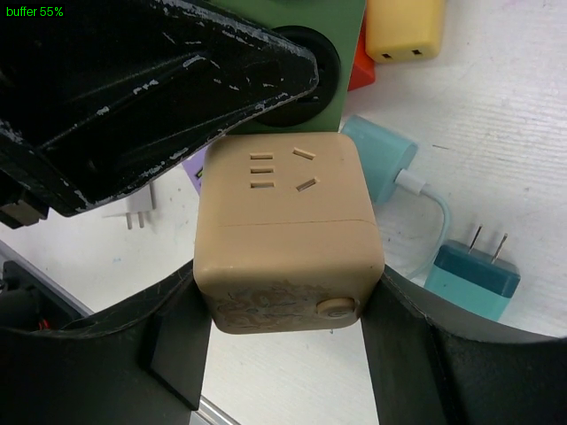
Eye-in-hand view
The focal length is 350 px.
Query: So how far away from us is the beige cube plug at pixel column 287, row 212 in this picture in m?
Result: 0.106
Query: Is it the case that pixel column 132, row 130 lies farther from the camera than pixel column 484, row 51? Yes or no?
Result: No
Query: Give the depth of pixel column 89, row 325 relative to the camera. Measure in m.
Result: 0.072
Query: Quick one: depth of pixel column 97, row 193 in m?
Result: 0.100
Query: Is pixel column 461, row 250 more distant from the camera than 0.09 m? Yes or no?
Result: Yes
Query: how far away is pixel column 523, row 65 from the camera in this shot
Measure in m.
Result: 0.187
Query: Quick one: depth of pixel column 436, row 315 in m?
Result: 0.080
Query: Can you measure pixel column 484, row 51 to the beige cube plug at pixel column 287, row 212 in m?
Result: 0.170
